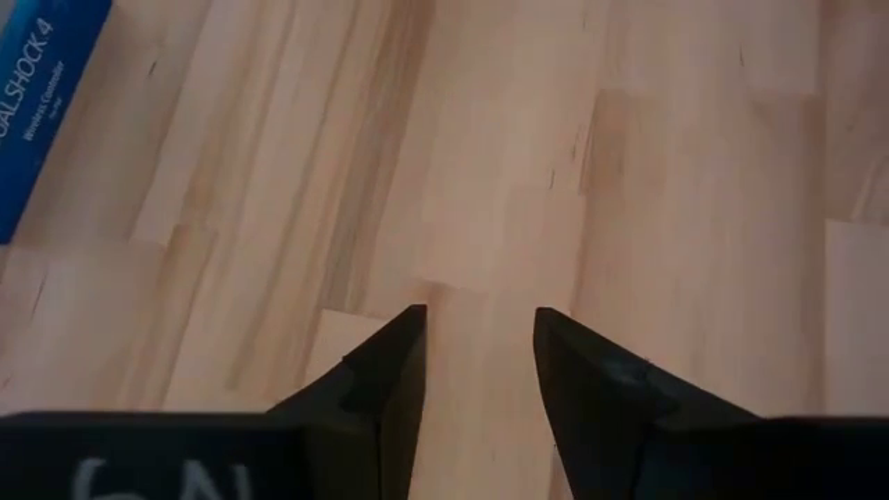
how far do my fingers have to go to hit the blue box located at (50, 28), each way
Reply in plain English.
0.238 meters to the left, 0.090 meters up and 0.186 meters forward to get there.

